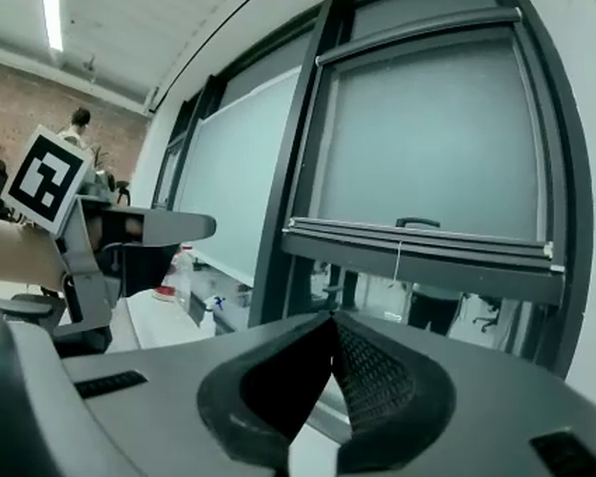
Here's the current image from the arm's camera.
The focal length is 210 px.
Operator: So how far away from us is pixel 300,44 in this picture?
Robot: 114.0 centimetres
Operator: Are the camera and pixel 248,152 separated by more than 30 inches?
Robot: Yes
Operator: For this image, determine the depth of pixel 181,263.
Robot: 133.6 centimetres
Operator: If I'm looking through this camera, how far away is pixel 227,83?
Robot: 192.2 centimetres
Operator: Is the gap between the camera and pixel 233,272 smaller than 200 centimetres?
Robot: Yes
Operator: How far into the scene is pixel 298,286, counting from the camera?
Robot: 86.8 centimetres
